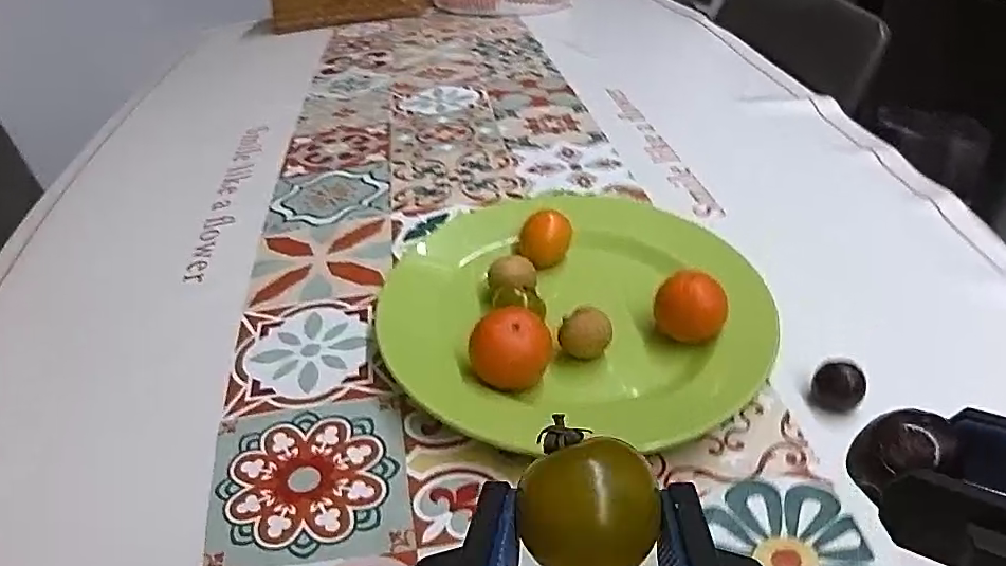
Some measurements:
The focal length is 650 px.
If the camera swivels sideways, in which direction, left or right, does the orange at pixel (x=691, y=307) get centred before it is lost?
right
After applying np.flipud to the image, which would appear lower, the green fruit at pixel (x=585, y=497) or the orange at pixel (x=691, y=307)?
the orange
